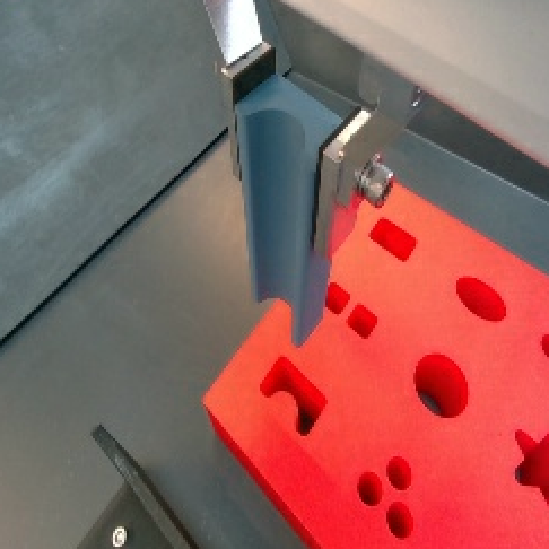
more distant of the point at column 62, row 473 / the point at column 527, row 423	the point at column 62, row 473
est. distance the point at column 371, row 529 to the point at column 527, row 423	4.5 in
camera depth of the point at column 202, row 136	17.1 in
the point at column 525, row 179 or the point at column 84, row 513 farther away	the point at column 525, row 179
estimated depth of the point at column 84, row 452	11.0 in
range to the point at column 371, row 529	7.9 in
